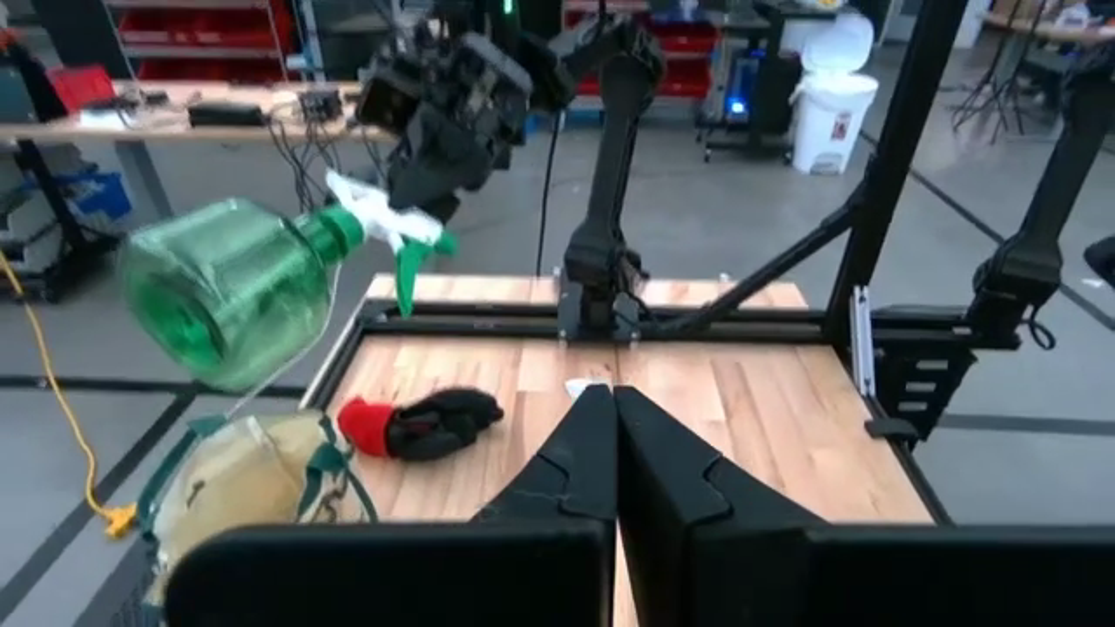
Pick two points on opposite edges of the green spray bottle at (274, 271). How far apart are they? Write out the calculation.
Physical size ≈ 15.8 cm
Endpoints: (147, 332), (403, 210)
Size in pixels = sqrt((403 - 147)^2 + (332 - 210)^2) = 284 px
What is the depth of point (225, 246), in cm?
26.1
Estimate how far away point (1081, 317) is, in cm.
250.8
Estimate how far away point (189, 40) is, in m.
4.350
